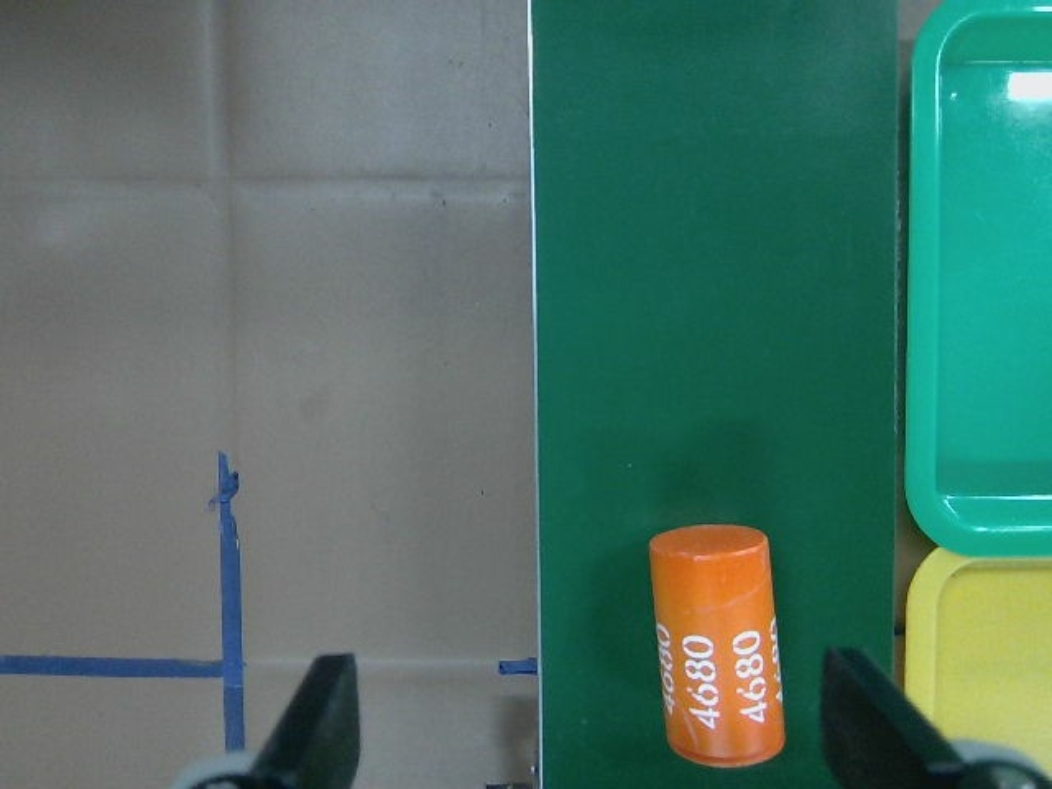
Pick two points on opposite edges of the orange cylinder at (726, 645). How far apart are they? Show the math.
True size: about 4.4 cm
Endpoints: (658, 651), (776, 641)
Apparent size = sqrt((776 - 658)^2 + (651 - 641)^2) = 118 px
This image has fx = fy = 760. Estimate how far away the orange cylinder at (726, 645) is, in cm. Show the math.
Distance = focal length * true size / apparent size = 760 * 4.4 / 118 = 28.3 cm
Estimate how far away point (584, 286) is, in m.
0.310
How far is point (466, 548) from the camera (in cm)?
39.0
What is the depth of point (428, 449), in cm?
38.8
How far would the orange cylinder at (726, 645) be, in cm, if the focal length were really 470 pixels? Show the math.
Distance = focal length * true size / apparent size = 470 * 4.4 / 118 = 17.5 cm
